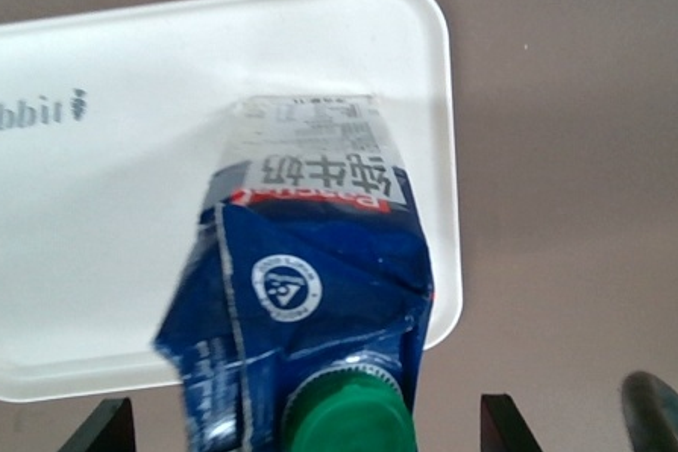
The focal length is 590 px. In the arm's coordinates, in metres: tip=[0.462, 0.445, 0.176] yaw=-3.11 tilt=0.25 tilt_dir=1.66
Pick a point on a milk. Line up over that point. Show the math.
Milk: at (307, 357)
Going straight down, the gripper lands at: (307, 405)
Offset right in the image ≈ 0.001 m
Offset up in the image ≈ 0.030 m
Image right, in the arm's axes = (cos(yaw), sin(yaw)) = (cos(-3.11), sin(-3.11)) = (-1.000, -0.032)
Image up, in the arm's axes = (-sin(yaw), cos(yaw)) = (0.032, -1.000)
Move = offset right × image right + offset up × image up = 0.001 × (-1.000, -0.032) + 0.030 × (0.032, -1.000) = (0.000, -0.030) m
Goal = tip + move = (0.462, 0.445) + (0.000, -0.030) = (0.462, 0.415) m
Length of the move = √(0.000² + (-0.030)²) = 0.030 m
Already lined up (within 0.02 m)? 0.030 ≥ 0.02, so no
